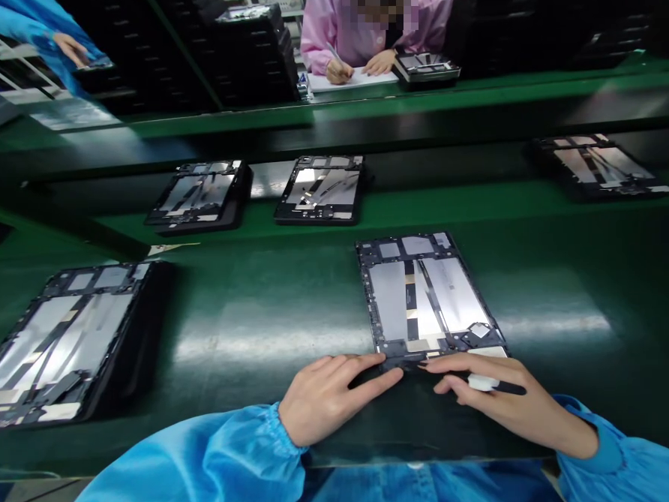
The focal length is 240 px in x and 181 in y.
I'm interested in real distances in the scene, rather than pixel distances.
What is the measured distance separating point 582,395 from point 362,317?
285 millimetres

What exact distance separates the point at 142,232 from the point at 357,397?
521 mm

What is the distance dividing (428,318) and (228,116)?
3.174ft

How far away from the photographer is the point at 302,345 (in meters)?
0.33

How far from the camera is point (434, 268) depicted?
337mm

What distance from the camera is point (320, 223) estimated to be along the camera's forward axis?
1.446ft

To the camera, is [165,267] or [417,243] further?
[165,267]

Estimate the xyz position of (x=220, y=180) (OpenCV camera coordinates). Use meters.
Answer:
(-0.248, -0.207, 0.559)

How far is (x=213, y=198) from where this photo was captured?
51.6 centimetres

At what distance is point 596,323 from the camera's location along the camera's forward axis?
28.1 cm

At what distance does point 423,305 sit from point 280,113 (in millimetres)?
899

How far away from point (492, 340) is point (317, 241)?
32.2 centimetres

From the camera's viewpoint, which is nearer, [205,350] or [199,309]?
[205,350]

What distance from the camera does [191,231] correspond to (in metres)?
0.48

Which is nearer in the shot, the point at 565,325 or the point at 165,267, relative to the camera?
the point at 565,325

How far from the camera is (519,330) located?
288 millimetres

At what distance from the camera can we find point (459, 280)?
32.1 cm

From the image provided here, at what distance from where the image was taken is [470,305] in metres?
0.30

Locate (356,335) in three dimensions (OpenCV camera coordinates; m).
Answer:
(0.032, 0.153, 0.324)

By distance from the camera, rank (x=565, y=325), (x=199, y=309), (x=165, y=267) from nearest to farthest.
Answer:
(x=565, y=325), (x=199, y=309), (x=165, y=267)

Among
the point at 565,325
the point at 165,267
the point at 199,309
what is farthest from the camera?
the point at 165,267

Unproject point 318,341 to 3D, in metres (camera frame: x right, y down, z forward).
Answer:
(-0.021, 0.164, 0.328)

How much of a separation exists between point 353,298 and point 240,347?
17.7cm
